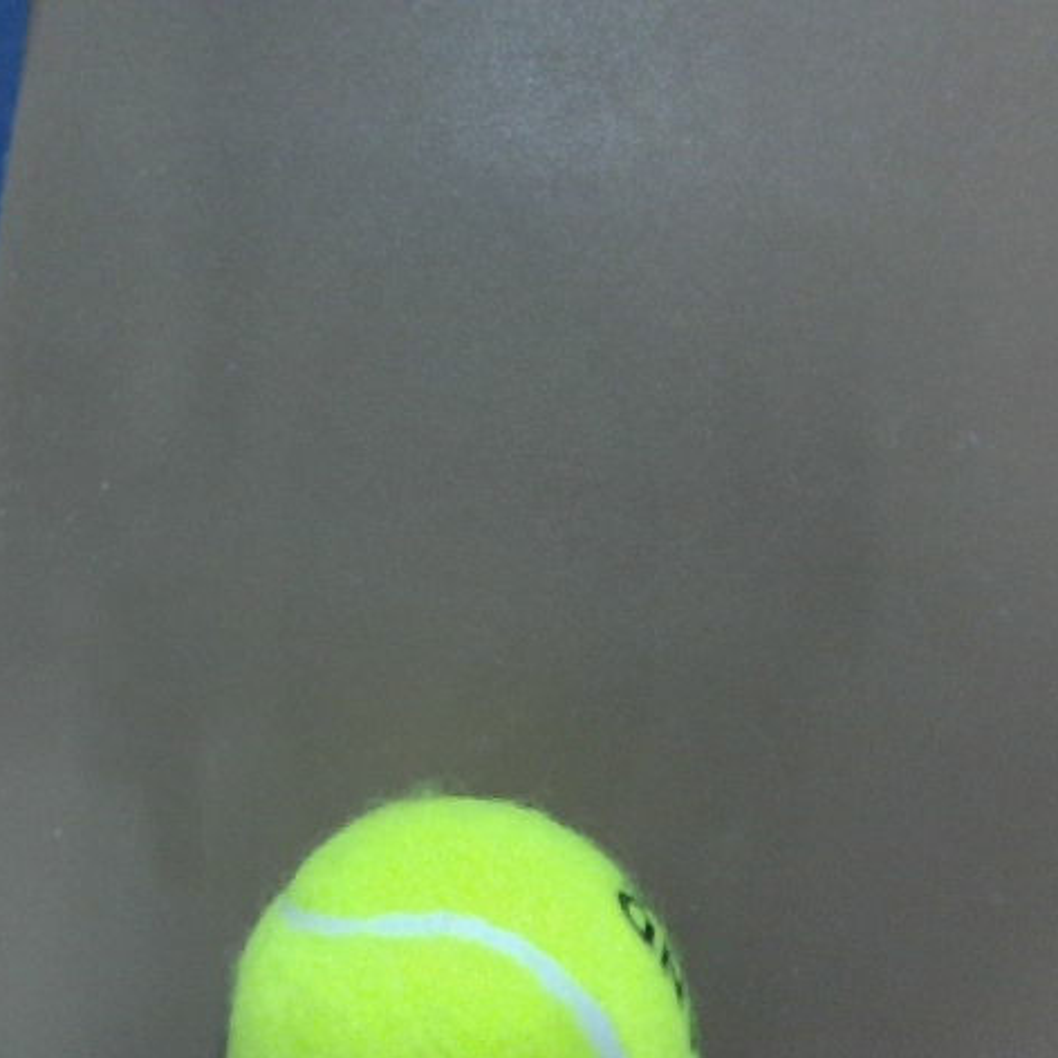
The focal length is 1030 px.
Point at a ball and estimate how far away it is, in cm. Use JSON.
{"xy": [458, 935], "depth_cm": 13.9}
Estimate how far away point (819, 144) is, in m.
0.194
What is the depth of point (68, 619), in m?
0.195
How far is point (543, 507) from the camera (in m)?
0.194
